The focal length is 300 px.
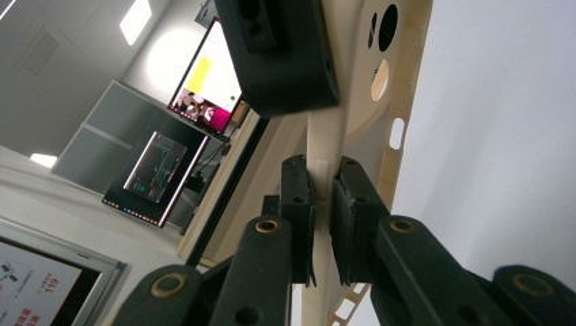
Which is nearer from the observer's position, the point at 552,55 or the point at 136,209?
the point at 552,55

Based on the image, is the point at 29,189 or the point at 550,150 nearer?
the point at 550,150

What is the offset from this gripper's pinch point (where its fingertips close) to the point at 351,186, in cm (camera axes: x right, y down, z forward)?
(0.8, -0.1, -3.0)

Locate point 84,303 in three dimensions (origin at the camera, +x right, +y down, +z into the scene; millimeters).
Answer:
(-830, 573, 1187)

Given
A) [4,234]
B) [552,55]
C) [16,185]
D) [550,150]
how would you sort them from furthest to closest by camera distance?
[16,185] → [4,234] → [552,55] → [550,150]

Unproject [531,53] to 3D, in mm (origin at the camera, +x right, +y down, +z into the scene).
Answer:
(205, -92, 247)

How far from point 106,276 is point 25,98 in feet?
7.791

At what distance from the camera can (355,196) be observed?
0.079 metres

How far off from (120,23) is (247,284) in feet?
14.360

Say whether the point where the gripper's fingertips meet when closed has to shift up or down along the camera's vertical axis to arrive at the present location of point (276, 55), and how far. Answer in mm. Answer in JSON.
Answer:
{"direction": "up", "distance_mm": 29}

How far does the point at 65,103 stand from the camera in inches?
121.65

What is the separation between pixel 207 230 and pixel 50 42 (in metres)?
2.815

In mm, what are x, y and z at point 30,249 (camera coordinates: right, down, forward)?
(-1004, 336, 1135)

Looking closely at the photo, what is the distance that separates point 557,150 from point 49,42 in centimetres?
359.9

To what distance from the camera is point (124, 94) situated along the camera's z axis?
6.293 feet

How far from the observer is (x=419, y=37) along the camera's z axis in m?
0.161

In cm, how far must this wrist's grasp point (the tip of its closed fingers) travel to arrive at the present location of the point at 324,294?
4.1

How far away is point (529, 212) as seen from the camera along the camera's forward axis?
7.46 inches

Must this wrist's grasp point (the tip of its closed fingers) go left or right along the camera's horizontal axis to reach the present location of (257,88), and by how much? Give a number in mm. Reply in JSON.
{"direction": "left", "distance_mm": 17}

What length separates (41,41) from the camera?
2.591 metres

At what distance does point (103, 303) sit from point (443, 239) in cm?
142.1

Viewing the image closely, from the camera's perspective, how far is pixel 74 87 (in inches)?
123.20

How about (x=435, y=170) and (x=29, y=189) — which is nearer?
(x=435, y=170)

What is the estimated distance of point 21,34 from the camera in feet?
7.878

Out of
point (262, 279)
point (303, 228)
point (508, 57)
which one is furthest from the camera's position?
point (508, 57)

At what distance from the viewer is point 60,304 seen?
116.1cm

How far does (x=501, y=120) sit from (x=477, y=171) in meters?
0.048
